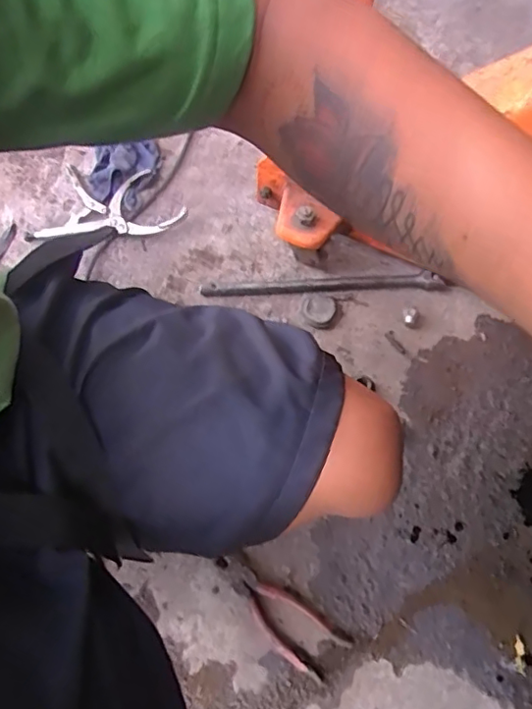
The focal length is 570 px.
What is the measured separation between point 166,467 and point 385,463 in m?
0.16

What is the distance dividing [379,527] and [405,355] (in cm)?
24.4

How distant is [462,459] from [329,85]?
23.79 inches

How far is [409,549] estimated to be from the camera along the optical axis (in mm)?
682

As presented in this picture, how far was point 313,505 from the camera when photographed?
412 millimetres

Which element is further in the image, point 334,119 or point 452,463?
point 452,463

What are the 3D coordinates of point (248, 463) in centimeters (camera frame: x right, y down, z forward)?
(-1.2, 7.8, 40.5)

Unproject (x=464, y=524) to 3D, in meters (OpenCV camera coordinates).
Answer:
(0.248, 0.213, 0.706)

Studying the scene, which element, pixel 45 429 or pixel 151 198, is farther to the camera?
pixel 151 198

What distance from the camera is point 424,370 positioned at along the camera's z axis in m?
0.79

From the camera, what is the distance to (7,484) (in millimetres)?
369

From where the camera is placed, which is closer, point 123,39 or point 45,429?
point 123,39

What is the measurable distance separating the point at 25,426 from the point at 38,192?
62.7 centimetres

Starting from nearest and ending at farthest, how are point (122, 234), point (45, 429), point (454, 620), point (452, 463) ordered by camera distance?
point (45, 429) → point (454, 620) → point (452, 463) → point (122, 234)

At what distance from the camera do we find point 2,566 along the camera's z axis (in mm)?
362

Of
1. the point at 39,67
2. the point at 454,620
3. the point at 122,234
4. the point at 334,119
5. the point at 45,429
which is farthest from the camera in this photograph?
the point at 122,234

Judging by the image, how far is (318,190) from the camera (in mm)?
272

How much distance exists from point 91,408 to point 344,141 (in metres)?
0.26

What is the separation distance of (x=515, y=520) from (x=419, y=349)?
0.833 ft

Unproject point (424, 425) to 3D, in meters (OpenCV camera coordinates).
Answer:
(0.212, 0.095, 0.758)

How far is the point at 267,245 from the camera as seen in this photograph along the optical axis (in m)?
0.86

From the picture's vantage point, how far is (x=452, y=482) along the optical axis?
2.381ft

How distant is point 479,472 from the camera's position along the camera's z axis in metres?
0.73
